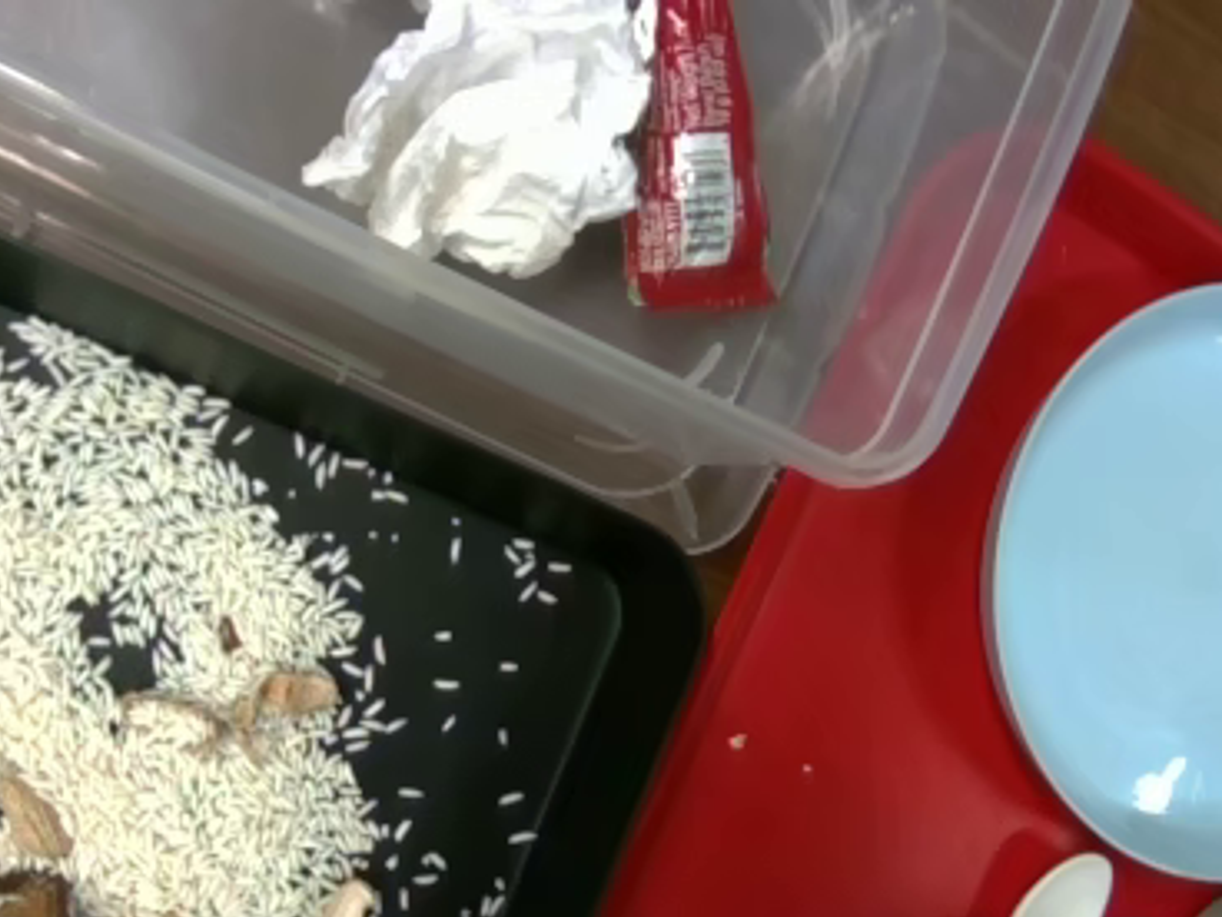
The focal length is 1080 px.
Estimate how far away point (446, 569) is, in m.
0.29
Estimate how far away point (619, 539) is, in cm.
28.0
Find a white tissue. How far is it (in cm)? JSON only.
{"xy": [483, 161], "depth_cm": 26.0}
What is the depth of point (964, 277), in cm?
21.9
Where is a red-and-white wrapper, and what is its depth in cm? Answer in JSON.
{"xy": [695, 220], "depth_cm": 27.8}
